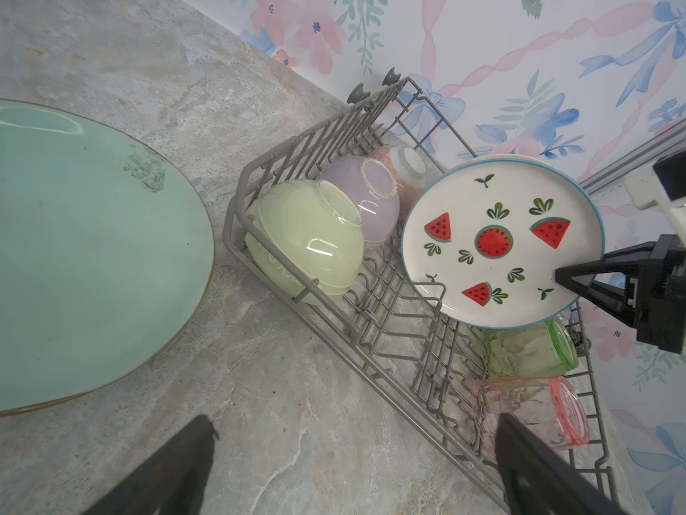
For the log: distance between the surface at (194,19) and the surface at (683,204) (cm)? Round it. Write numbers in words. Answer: fifty-five centimetres
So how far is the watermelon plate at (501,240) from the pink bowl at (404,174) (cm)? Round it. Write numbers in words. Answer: fifteen centimetres
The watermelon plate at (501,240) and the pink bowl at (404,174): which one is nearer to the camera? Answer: the watermelon plate
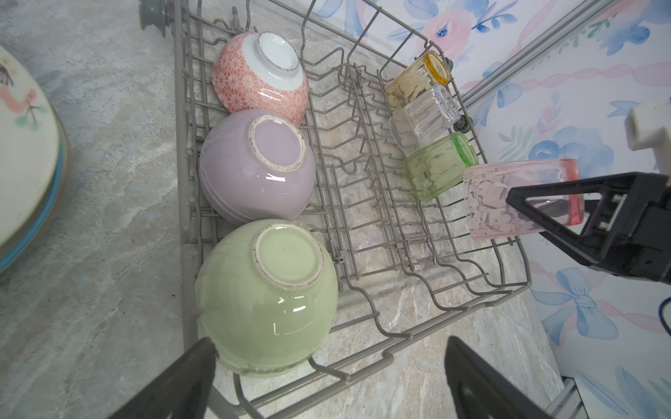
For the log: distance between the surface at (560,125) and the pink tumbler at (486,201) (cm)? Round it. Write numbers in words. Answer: fifty-four centimetres
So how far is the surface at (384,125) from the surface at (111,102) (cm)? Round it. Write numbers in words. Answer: thirty-eight centimetres
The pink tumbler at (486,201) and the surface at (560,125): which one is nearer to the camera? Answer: the pink tumbler at (486,201)
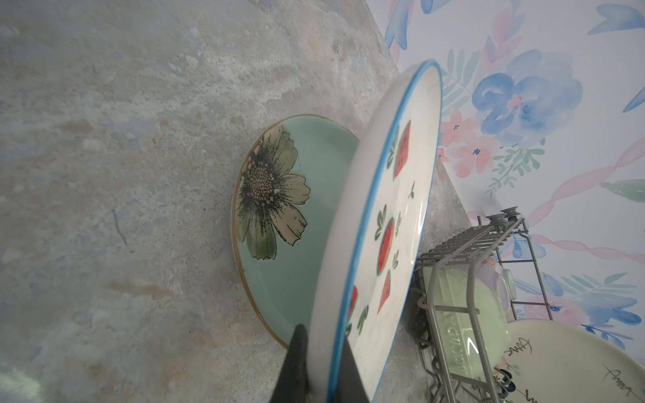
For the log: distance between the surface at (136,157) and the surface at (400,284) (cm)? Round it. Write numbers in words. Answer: twenty-three centimetres
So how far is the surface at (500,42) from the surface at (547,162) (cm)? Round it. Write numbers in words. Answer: twenty-three centimetres
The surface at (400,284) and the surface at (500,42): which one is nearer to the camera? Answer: the surface at (400,284)
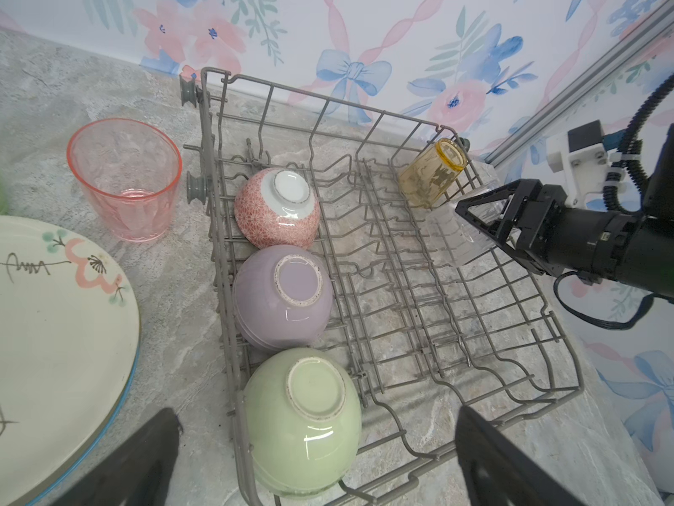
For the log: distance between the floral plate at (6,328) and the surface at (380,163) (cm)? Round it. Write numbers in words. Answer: fifty-three centimetres
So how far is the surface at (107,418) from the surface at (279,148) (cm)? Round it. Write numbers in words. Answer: thirty-eight centimetres
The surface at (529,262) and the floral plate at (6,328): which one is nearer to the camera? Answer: the floral plate at (6,328)
